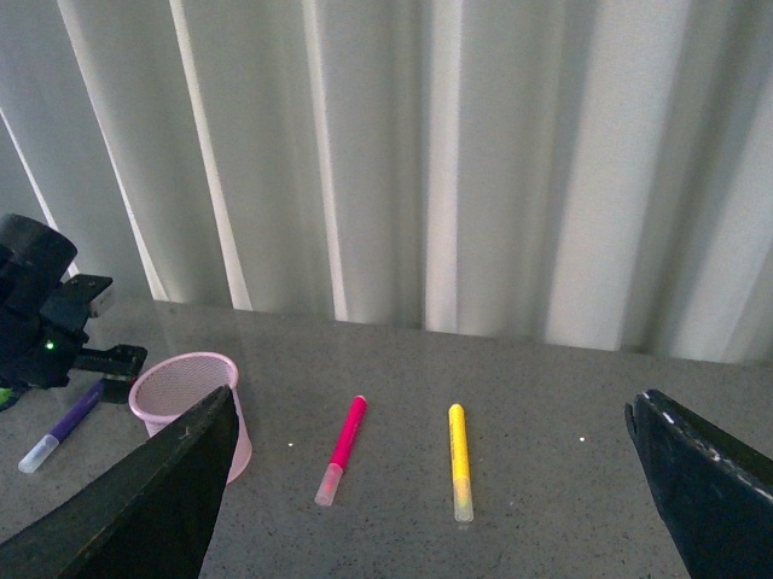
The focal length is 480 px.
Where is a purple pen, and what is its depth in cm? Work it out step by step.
Position in the image: (54, 437)
Edge pixels: (22, 470), (103, 386)
Apparent span = √((103 - 22)² + (470 - 386)²) = 117 px
Physical span ≈ 11.8 cm
Distance = focal length × physical span / apparent span = 480 × 11.8 / 117 = 48.4 cm
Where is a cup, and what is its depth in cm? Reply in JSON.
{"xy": [181, 380], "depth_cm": 45.1}
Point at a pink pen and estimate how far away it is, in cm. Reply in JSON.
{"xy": [339, 458], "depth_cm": 46.2}
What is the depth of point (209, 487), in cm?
8.8
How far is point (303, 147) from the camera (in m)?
0.62
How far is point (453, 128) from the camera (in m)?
0.51
